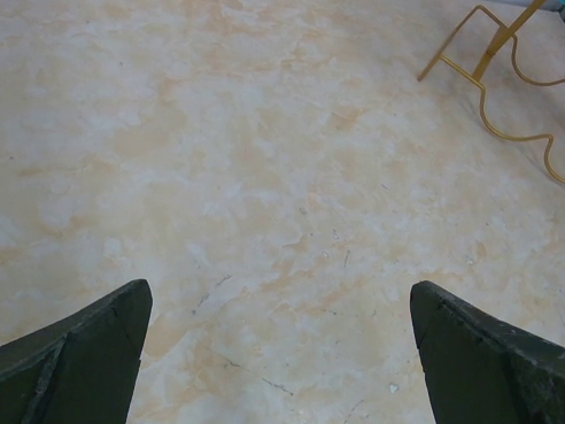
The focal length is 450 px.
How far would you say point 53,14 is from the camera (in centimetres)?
44.1

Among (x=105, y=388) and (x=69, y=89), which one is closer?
(x=105, y=388)

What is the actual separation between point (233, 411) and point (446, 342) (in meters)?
0.249

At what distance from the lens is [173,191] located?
1.288 feet

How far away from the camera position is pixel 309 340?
0.369 metres

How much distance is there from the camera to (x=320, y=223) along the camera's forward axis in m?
0.429

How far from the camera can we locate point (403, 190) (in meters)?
0.487

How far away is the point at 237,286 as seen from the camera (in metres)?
0.370

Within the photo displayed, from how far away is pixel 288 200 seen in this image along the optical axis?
1.408 feet

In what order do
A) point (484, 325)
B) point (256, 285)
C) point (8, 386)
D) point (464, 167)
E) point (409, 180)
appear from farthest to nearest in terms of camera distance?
1. point (464, 167)
2. point (409, 180)
3. point (256, 285)
4. point (484, 325)
5. point (8, 386)

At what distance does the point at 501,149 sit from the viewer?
1.900ft

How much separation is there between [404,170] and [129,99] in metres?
0.296

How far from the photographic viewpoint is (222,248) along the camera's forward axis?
1.253 ft

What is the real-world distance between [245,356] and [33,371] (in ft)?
0.916

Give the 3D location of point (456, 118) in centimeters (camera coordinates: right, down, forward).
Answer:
(22.1, -11.8, 57.7)

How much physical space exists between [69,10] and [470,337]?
0.488 meters

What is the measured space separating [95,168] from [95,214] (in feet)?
0.143

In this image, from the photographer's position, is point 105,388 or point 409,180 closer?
point 105,388

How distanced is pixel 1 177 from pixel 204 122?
0.181 meters

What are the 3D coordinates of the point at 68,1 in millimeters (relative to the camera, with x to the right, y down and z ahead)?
(-214, -210, 454)

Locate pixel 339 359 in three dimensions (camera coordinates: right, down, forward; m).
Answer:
(0.048, 0.123, 0.370)

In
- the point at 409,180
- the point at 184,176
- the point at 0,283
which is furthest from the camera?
the point at 409,180

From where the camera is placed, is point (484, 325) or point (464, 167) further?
point (464, 167)
